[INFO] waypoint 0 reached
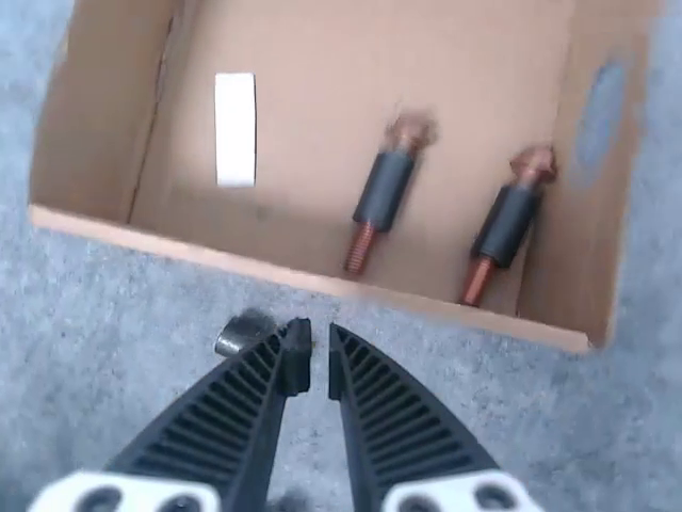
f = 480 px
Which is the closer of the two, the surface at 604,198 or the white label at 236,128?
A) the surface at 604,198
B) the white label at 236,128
A
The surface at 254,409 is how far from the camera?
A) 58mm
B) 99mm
B
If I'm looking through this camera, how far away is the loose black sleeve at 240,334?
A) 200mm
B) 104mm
A
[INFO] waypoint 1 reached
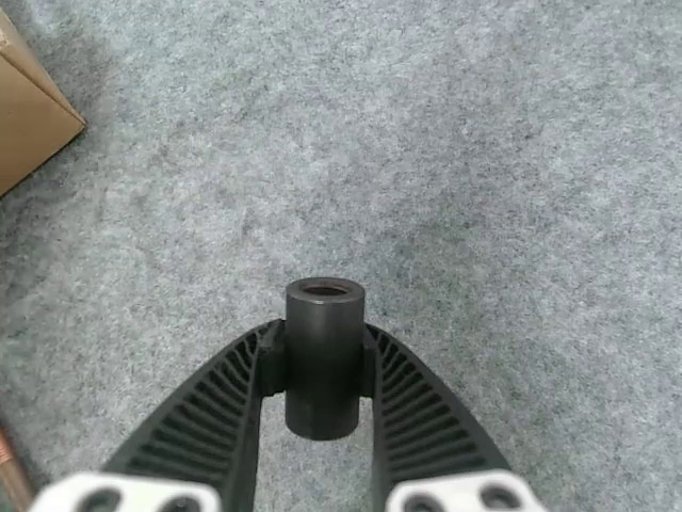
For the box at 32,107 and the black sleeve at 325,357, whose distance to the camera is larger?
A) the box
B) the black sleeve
A
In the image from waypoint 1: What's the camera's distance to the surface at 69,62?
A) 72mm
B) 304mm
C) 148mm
B
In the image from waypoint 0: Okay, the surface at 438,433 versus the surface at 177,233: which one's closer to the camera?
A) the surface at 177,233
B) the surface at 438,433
B
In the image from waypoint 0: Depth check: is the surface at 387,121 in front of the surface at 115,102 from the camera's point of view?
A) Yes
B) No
B
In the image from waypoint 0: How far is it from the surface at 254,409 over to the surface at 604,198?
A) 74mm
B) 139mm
B
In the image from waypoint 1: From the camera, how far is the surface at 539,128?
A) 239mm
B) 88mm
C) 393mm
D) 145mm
A
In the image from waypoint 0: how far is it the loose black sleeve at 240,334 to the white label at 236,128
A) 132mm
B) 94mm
B
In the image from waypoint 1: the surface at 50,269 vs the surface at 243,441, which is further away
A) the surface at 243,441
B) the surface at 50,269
B
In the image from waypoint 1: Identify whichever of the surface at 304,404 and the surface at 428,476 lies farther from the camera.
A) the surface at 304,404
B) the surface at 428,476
A
